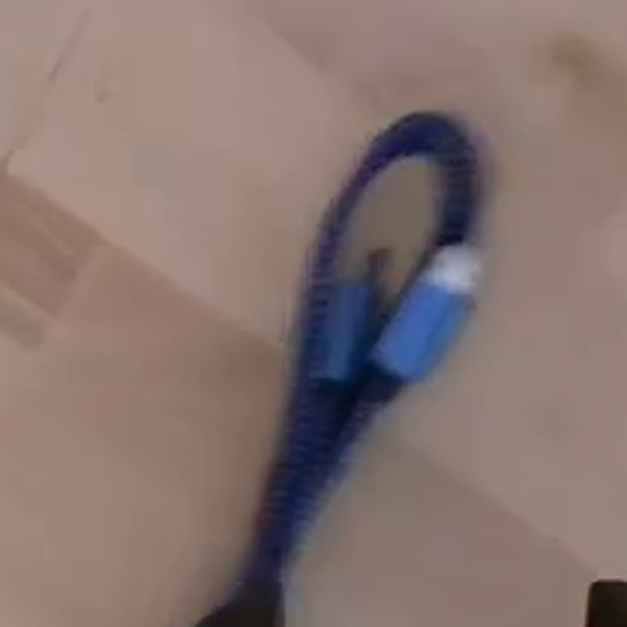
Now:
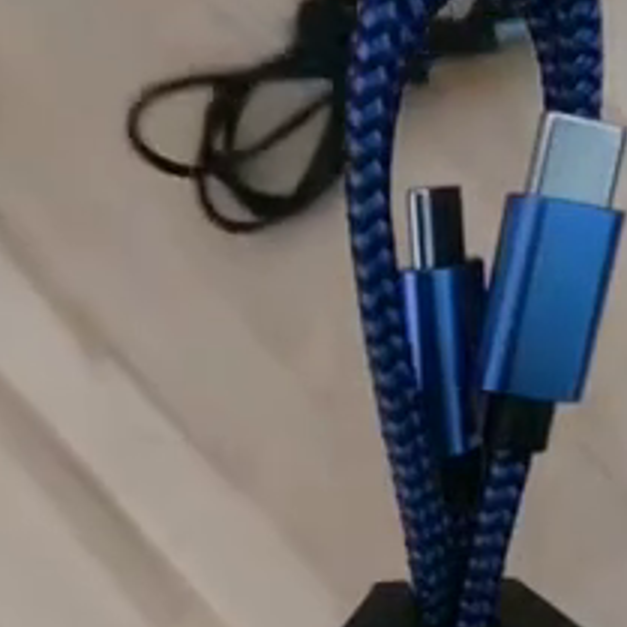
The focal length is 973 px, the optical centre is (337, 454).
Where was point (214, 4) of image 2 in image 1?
out of view
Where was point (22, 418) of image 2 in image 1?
out of view
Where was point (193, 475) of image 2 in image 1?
out of view
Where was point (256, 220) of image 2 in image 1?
out of view
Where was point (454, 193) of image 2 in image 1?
moved
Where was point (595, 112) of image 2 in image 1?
moved
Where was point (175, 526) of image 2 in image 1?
[6, 101]
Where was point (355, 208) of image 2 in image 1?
moved
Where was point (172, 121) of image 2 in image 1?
out of view
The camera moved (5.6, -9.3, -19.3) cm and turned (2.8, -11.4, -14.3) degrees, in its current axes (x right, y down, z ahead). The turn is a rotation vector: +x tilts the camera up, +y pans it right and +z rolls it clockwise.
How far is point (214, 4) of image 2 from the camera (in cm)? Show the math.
Match in image 1: out of view, so can't triangulate
Depth by eye ~ 33.6 cm
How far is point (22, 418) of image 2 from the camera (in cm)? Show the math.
Match in image 1: out of view, so can't triangulate
Depth by eye ~ 39.7 cm
